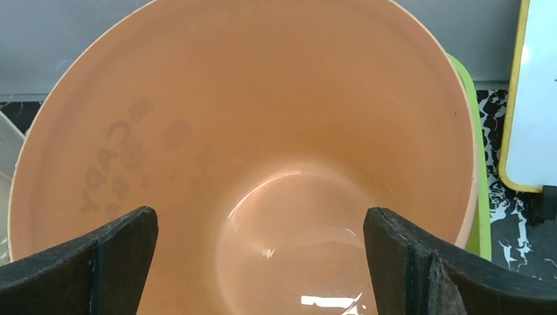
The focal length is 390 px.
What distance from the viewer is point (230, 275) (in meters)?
0.40

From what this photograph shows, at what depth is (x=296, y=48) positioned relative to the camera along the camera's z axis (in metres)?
0.28

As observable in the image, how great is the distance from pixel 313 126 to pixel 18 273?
306 mm

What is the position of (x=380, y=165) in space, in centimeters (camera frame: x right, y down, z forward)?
(9.0, 0.7, 34.2)

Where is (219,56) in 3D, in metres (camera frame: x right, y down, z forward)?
(-0.043, -0.074, 0.289)

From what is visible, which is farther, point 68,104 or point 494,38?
point 494,38

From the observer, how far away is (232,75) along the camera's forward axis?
0.31 m

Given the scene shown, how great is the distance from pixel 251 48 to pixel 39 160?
15.6 cm

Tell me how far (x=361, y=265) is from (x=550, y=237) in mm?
180

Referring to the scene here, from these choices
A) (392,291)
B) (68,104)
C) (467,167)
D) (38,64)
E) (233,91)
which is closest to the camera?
(392,291)

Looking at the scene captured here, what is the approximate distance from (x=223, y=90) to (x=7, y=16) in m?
0.36

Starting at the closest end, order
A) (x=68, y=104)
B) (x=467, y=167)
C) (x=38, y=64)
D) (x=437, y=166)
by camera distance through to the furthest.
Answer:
1. (x=467, y=167)
2. (x=437, y=166)
3. (x=68, y=104)
4. (x=38, y=64)

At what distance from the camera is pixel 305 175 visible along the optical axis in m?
0.43

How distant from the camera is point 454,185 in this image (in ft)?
0.59

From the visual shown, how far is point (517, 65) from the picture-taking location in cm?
35.1

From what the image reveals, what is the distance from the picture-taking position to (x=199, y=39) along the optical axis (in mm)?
272

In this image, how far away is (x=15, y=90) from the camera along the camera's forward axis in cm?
62.1

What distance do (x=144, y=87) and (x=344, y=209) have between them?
0.764 feet

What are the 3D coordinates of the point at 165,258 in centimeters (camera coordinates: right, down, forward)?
(-9.7, 8.7, 33.2)

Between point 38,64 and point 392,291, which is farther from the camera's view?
point 38,64

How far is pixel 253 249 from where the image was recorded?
16.01 inches

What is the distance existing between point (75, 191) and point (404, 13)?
21.8 cm
